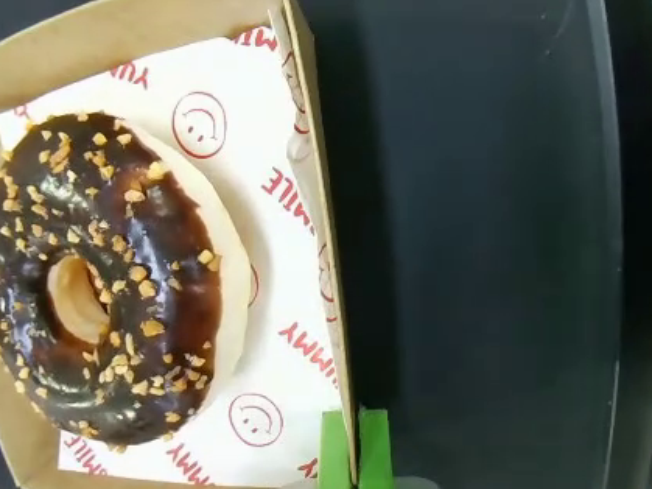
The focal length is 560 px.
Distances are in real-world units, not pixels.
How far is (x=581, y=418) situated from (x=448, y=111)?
0.10m

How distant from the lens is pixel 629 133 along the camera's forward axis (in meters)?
0.14

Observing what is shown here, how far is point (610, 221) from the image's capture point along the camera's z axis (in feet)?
0.47

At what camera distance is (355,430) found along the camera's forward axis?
0.13 meters

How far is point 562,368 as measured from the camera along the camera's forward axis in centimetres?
15.5

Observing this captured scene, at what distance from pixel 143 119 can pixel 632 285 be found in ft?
0.46

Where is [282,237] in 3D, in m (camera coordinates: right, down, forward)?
(-0.011, -0.002, 0.140)

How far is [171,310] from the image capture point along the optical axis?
0.12 meters

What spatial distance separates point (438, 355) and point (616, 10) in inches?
4.39

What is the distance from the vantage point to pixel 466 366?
6.39 inches

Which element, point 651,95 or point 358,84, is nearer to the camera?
point 651,95

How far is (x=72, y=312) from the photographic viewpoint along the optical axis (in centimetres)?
14.1

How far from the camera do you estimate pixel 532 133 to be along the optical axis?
14.3 centimetres

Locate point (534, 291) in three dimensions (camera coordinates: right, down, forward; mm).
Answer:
(59, 13, 153)

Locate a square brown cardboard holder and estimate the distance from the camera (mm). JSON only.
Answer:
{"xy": [128, 14], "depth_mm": 118}

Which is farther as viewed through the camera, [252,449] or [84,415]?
[252,449]

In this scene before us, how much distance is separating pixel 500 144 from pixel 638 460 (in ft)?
0.35

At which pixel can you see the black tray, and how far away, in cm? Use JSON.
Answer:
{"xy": [484, 209], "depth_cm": 15.1}
